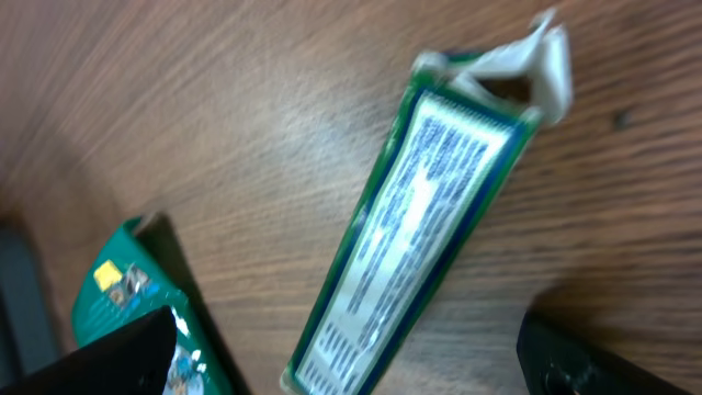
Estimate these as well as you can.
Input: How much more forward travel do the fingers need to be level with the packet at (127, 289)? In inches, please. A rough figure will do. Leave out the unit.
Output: 3
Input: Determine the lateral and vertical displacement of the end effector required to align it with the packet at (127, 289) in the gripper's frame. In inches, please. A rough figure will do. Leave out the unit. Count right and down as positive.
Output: [-5, 2]
